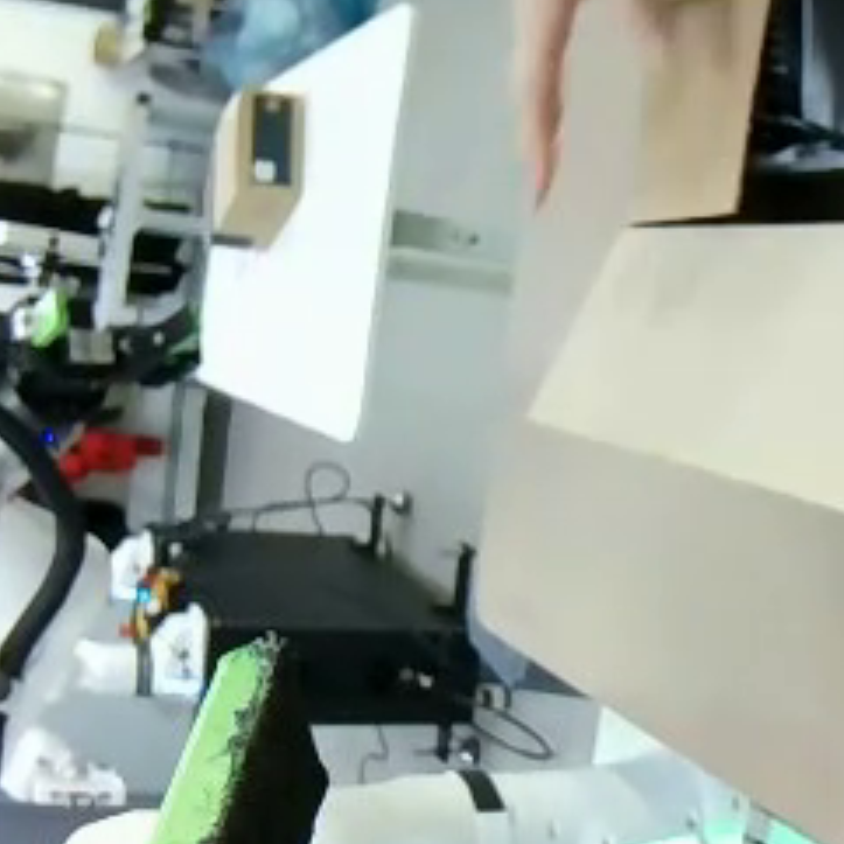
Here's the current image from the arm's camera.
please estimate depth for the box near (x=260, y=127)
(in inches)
77.8 inches.
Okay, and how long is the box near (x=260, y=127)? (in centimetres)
25.8 centimetres.
